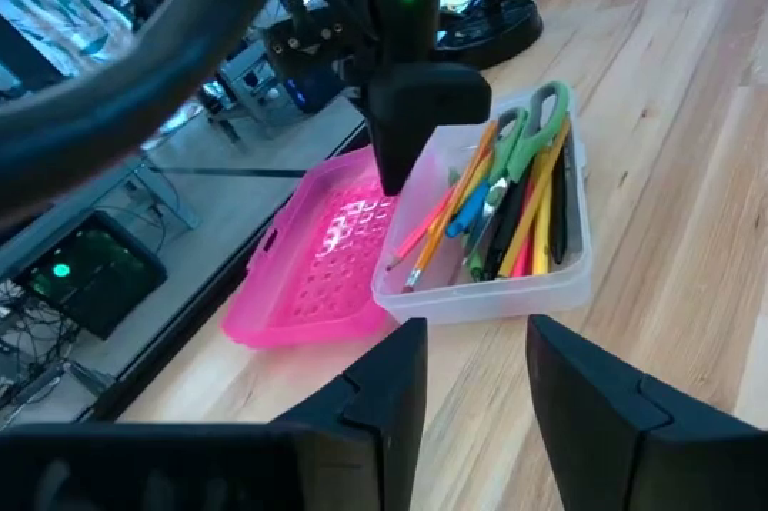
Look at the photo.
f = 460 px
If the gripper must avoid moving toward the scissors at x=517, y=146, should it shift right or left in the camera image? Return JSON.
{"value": "left"}

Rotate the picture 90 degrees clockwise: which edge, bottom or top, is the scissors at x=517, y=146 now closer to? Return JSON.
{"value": "bottom"}

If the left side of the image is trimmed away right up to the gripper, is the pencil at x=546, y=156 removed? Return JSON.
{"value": "no"}

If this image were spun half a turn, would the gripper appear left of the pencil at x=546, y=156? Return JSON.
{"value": "no"}

